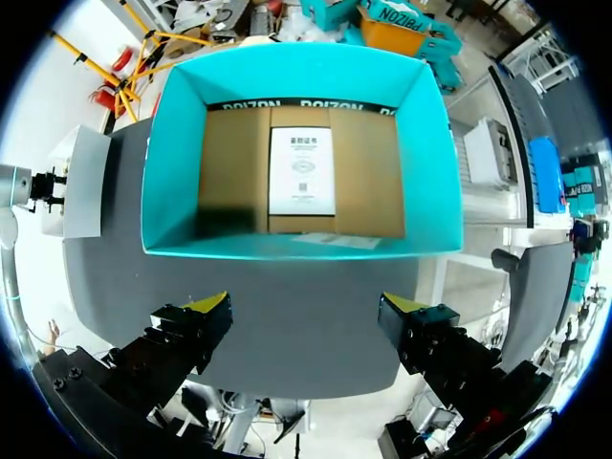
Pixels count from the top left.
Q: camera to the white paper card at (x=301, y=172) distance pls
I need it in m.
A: 0.345 metres.
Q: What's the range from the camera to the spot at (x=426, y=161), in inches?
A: 10.3 inches.
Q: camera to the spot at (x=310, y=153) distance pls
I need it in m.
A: 0.345 metres.
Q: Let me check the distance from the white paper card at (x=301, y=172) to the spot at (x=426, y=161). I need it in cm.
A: 21.1 centimetres.
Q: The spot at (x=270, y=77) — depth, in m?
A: 0.261 metres.
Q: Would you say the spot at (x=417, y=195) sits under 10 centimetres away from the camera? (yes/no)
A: No.
